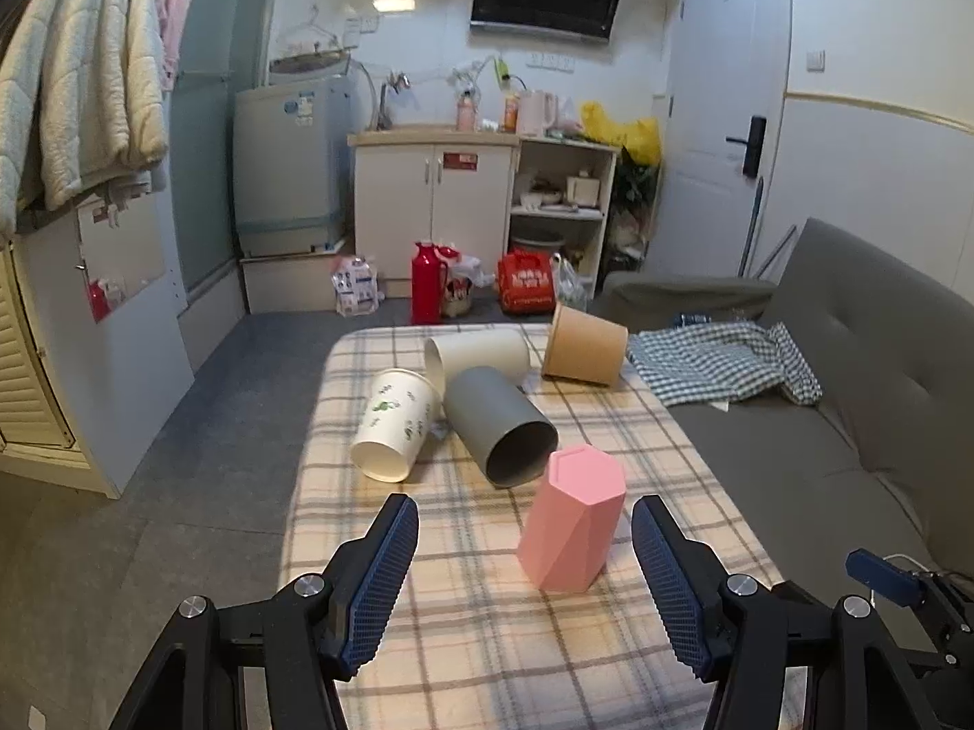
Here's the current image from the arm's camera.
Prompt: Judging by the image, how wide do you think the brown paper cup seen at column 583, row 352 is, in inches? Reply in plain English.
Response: The physical width of the brown paper cup seen at column 583, row 352 comes out to 3.5 inches.

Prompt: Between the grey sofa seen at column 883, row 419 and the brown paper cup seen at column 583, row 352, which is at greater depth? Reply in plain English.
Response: Of the grey sofa seen at column 883, row 419 and the brown paper cup seen at column 583, row 352, the one sitting further away is the grey sofa.

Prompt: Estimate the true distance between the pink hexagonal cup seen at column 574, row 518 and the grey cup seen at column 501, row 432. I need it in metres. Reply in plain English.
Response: The real-world distance between the pink hexagonal cup seen at column 574, row 518 and the grey cup seen at column 501, row 432 is approximately 0.106 metres.

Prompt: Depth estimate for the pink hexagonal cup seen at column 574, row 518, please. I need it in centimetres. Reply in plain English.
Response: The estimated depth of the pink hexagonal cup seen at column 574, row 518 from the camera is 24.1 centimetres.

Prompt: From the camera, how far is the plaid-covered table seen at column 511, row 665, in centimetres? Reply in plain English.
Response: Measured from the camera, the plaid-covered table seen at column 511, row 665 is 23.1 centimetres away.

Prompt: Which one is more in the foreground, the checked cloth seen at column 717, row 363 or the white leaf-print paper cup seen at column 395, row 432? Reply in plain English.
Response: Comparing the checked cloth seen at column 717, row 363 with the white leaf-print paper cup seen at column 395, row 432, the nearer to the camera is the white leaf-print paper cup.

